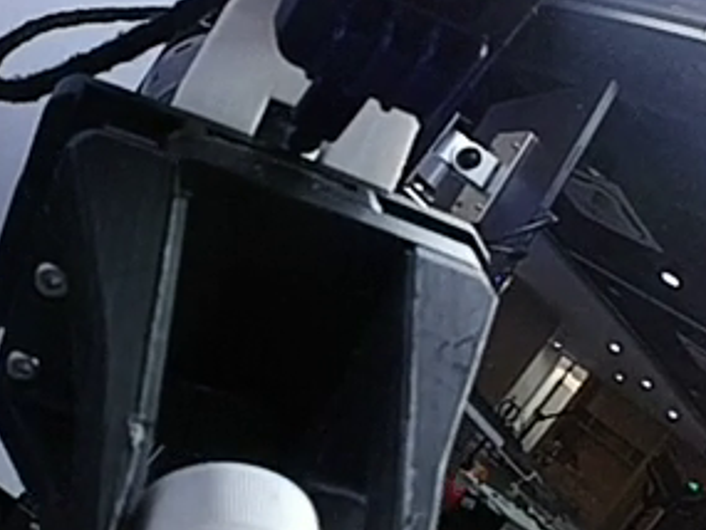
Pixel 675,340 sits 215.7 in from the camera.
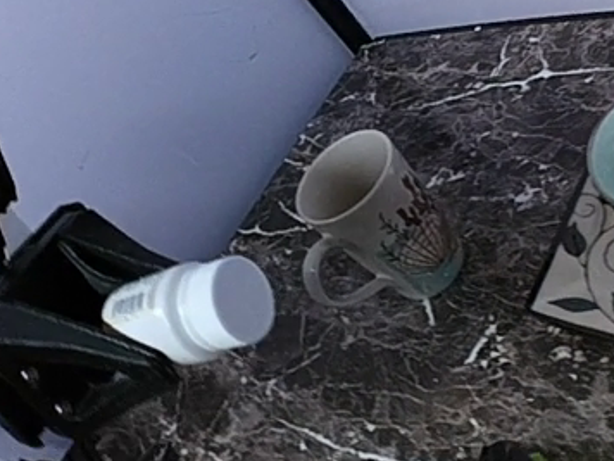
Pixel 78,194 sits 27.8 in from the camera.
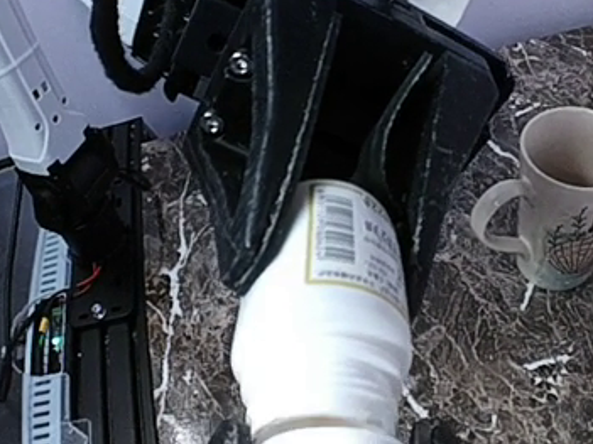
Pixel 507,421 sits 15.9 in from the camera.
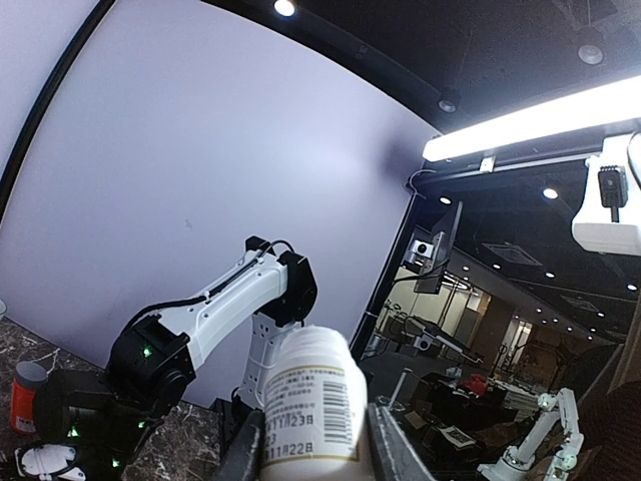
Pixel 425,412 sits 129.7 in from the camera.
